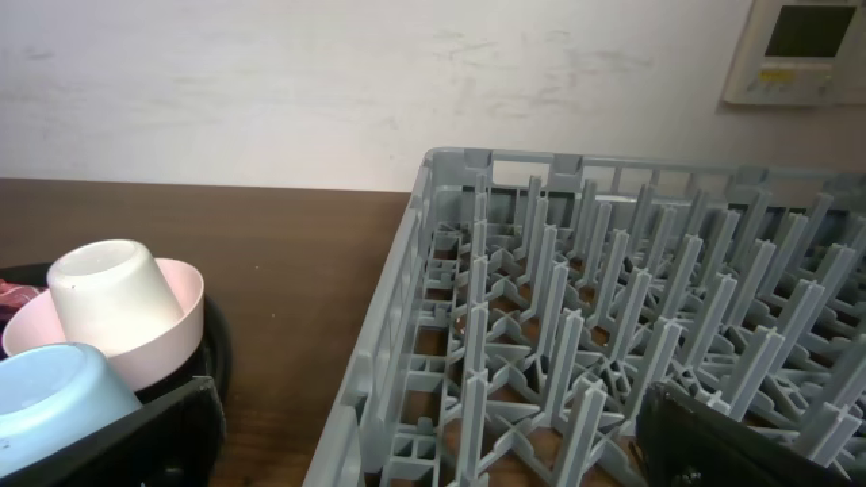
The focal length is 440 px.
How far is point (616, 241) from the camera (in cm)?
35.3
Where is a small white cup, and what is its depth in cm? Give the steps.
Position in the image: (115, 302)
Edges: (85, 247), (135, 346)
Span in pixels = √((135 − 85)² + (346 − 247)²) = 111 px
True span ≈ 7.5 cm
Depth = focal length × true span / span in pixels = 440 × 7.5 / 111 = 29.7 cm
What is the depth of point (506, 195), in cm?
48.6
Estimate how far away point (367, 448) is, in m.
0.21
